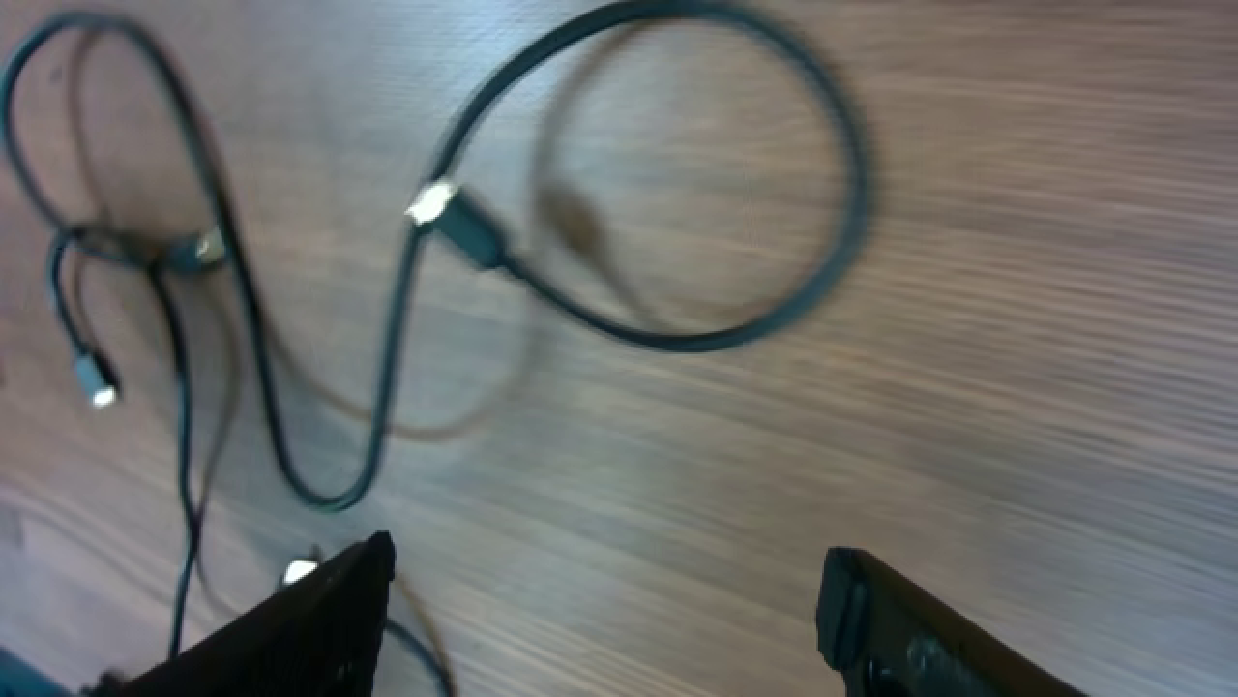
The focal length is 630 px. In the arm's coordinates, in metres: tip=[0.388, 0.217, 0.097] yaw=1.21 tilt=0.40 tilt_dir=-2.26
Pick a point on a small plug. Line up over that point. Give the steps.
Small plug: pixel (97, 378)
Where the gripper would land: (748, 366)
Error right in the picture ≈ -0.344 m
Error up in the picture ≈ -0.055 m
Picture right, in the arm's axes = (cos(yaw), sin(yaw)) = (cos(1.21), sin(1.21)) = (0.353, 0.936)
Picture up, in the arm's axes = (-sin(yaw), cos(yaw)) = (-0.936, 0.353)
Move = error right × picture right + error up × picture up = -0.344 × (0.353, 0.936) + (-0.055) × (-0.936, 0.353) = (-0.070, -0.341) m
New position = tip + move = (0.388, 0.217) + (-0.070, -0.341) = (0.318, -0.124) m
Length of the move = √((-0.070)² + (-0.341)²) = 0.348 m
Lined up already (within 0.02 m)? 0.348 ≥ 0.02, so no
